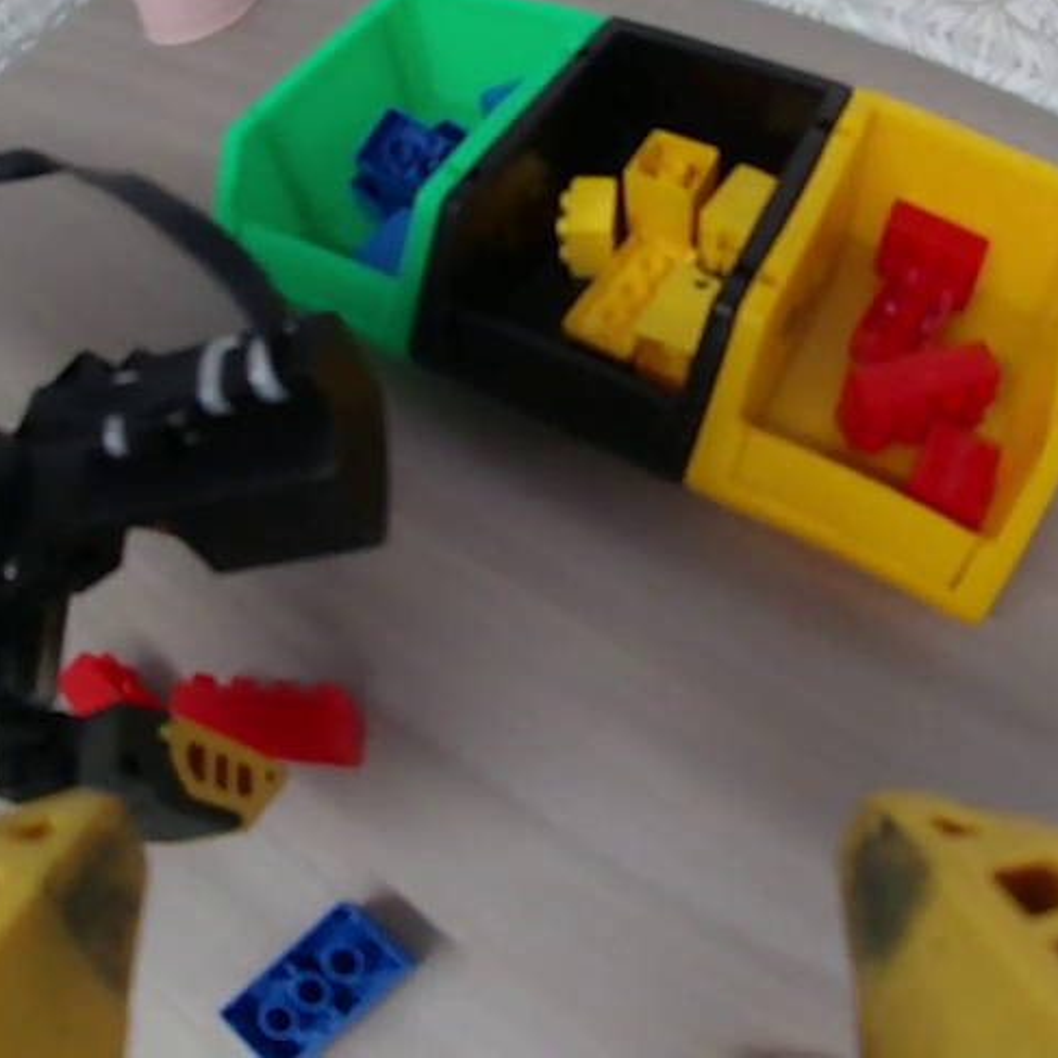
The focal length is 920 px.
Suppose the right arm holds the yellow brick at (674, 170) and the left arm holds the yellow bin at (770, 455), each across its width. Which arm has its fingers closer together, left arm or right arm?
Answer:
right arm
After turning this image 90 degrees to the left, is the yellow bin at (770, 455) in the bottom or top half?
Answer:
top
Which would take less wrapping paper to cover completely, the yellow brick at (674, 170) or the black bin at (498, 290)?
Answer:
the yellow brick
